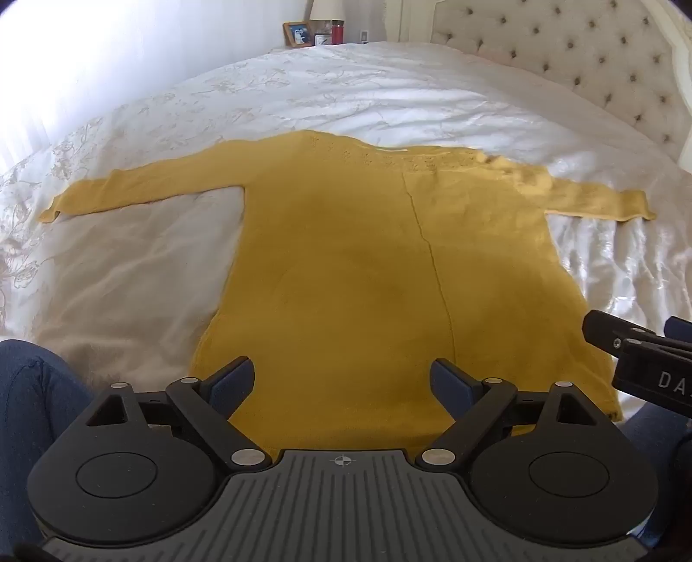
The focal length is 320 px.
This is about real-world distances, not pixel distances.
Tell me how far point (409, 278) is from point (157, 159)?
0.456 m

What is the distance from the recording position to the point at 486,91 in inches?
28.83

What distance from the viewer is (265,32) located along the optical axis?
53.28 inches

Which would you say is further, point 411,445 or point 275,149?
point 275,149

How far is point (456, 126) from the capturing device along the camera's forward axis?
575 millimetres

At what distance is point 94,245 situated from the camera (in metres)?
0.325

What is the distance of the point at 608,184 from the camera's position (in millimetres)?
518

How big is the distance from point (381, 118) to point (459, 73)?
58.0 cm

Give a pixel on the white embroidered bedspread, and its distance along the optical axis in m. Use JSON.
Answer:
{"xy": [130, 277], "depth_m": 0.302}

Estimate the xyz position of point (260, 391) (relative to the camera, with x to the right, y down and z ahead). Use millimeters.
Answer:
(-63, 79, 237)

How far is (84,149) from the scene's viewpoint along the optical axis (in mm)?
467

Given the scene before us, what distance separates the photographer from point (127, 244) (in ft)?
1.088

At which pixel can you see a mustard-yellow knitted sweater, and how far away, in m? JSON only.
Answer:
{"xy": [368, 268], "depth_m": 0.320}

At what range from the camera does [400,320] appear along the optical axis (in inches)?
11.23

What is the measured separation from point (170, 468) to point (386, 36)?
1.922m

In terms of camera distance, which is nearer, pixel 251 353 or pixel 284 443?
pixel 284 443

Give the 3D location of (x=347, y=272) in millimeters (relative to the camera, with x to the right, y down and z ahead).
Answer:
(5, -17, 315)

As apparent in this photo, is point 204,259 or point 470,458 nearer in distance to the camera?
point 470,458

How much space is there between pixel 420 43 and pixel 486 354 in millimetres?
1381
